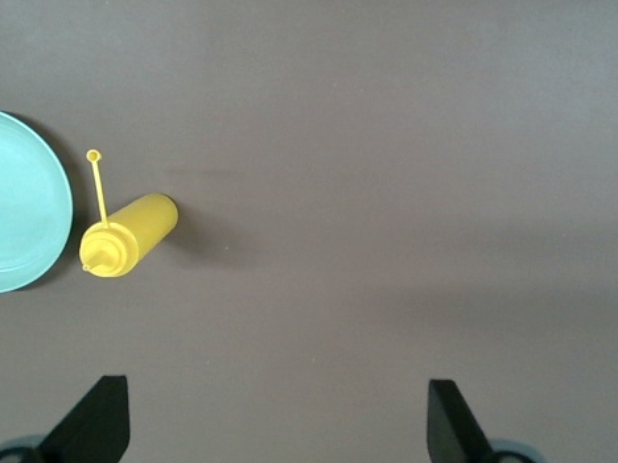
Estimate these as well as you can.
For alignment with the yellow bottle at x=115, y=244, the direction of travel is left.
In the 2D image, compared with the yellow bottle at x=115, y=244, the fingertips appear lower.
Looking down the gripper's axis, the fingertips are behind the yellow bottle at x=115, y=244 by 10 inches.
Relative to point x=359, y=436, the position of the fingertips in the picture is higher.
